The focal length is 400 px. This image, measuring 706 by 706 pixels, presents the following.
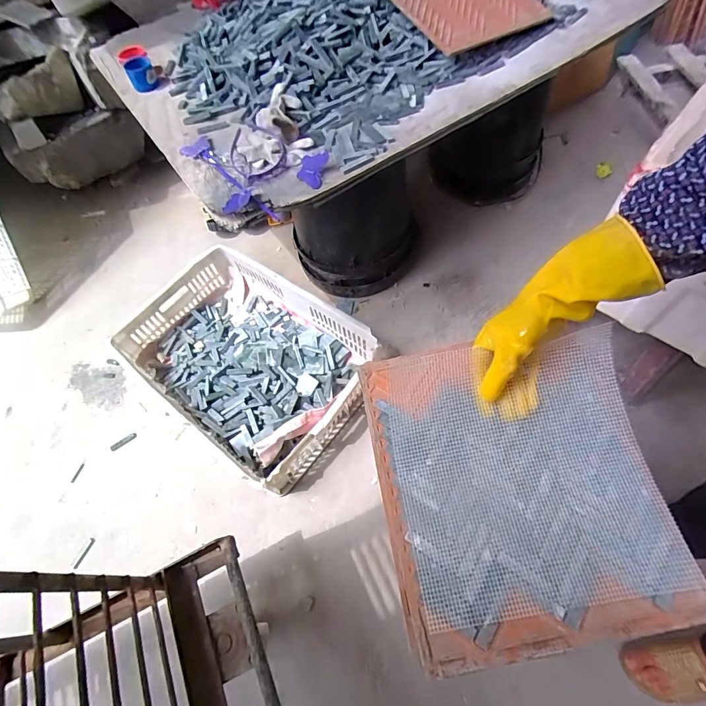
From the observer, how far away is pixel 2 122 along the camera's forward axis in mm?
1023

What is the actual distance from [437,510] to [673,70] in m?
1.79

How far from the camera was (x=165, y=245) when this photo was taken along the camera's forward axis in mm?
1257

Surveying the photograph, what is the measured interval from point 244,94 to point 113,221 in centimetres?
73.3

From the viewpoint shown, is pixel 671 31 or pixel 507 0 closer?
pixel 507 0

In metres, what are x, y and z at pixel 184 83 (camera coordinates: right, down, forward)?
(-0.364, -0.583, 0.878)

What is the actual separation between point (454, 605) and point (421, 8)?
1.07 metres

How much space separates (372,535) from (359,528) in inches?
1.20

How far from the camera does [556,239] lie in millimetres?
1154

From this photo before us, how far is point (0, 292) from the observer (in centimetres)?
106.2

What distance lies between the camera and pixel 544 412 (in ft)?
1.59

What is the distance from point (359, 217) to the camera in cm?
93.0

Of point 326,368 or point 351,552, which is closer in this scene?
point 351,552

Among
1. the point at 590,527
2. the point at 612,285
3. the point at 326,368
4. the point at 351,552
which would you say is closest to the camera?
the point at 612,285

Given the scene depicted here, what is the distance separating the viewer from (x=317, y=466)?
91.5 centimetres

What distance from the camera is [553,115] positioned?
4.787 ft

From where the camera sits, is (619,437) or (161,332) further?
(161,332)

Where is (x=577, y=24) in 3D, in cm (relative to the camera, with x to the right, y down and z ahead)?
(49.3, -72.1, 88.3)

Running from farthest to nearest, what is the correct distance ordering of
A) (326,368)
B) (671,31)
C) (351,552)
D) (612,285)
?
(671,31)
(326,368)
(351,552)
(612,285)

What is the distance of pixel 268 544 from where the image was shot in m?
0.85

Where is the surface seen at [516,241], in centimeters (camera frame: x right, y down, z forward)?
(48.4, -33.0, 118.2)

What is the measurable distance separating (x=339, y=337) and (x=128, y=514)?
0.62 metres

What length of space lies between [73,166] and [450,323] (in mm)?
1143
